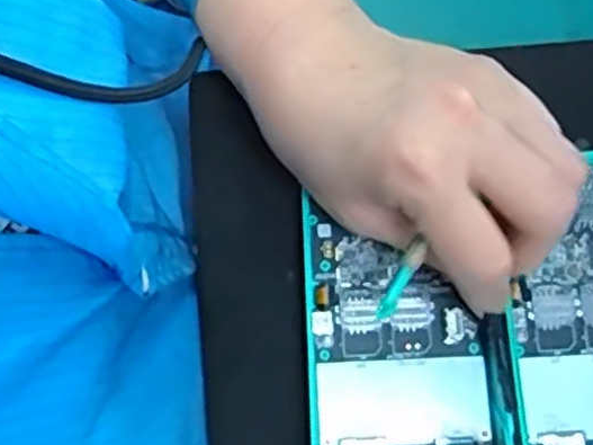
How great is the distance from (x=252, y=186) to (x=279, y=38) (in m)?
0.079

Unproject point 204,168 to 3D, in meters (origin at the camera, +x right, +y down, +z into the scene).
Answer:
(-0.041, -0.024, 0.353)

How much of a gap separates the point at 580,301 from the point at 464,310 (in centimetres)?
5.0

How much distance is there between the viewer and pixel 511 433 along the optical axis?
0.297m

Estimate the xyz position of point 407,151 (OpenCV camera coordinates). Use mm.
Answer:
(36, -23, 251)

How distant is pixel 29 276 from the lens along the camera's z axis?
235mm

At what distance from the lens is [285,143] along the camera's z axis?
291mm

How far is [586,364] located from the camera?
1.037 feet

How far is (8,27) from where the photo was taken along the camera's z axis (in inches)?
9.35

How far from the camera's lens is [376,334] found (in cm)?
31.7

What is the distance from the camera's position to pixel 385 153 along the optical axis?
0.255 meters

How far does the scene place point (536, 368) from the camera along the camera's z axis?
1.032ft

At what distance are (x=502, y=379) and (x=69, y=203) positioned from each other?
176 millimetres

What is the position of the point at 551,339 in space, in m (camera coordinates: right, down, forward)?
(0.104, 0.047, 0.318)

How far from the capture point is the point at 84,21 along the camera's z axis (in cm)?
26.9

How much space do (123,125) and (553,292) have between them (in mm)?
184
